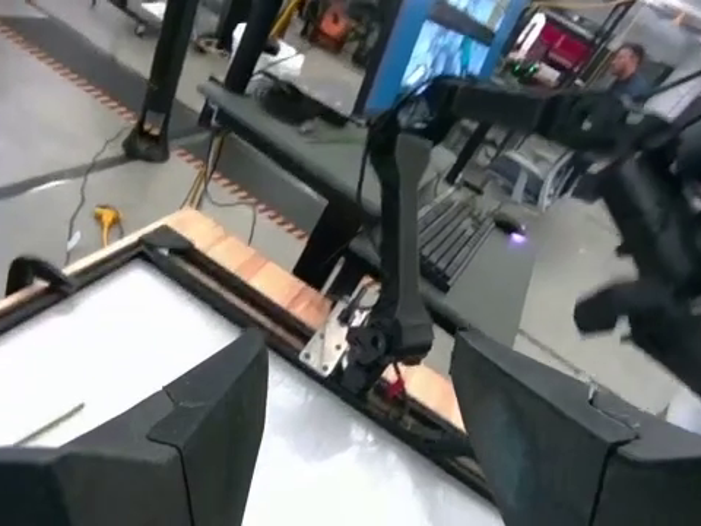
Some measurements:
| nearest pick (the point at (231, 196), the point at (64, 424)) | point at (64, 424) |
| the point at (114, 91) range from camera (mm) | 2822 |
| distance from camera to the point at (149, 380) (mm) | 543 |
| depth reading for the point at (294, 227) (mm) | 2496 |
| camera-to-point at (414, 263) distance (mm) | 607 |
